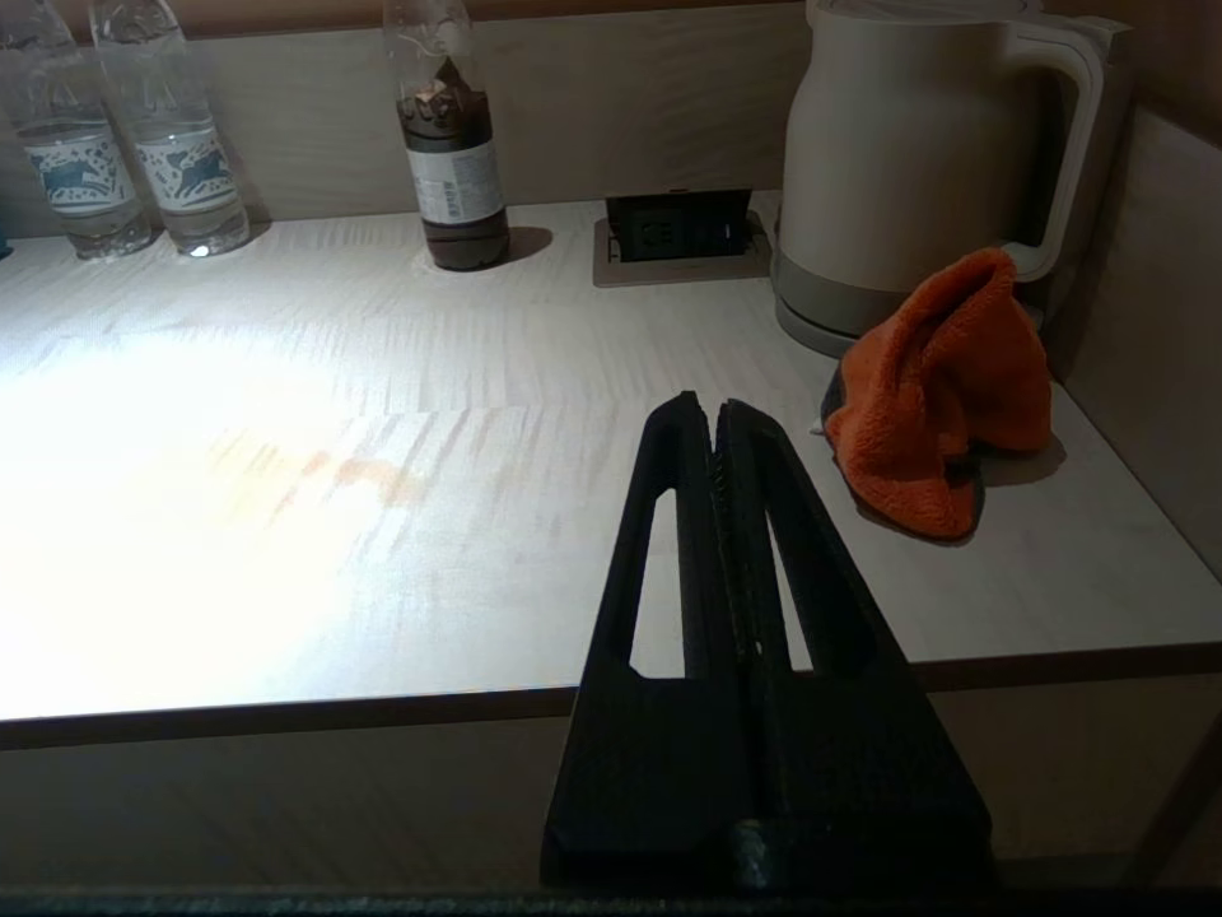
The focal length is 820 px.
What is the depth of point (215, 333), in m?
0.570
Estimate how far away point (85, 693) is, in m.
0.329
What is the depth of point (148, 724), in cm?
32.4
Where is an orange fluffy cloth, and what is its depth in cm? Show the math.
Location: (941, 386)
Edges: (857, 494), (1029, 322)
Size in the image = sqrt((1029 - 857)**2 + (494 - 322)**2) = 243 px
Actual size ~ 10.7 cm
Distance from the camera = focal length * actual size / size in the image = 820 * 10.7 / 243 = 36.1 cm
